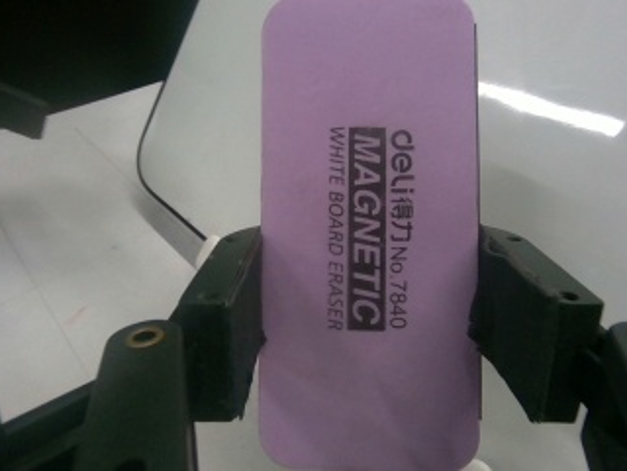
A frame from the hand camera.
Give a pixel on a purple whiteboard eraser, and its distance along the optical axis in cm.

column 367, row 224, 8.7 cm

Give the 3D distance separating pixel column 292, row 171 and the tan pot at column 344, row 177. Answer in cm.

No tan pot in this image.

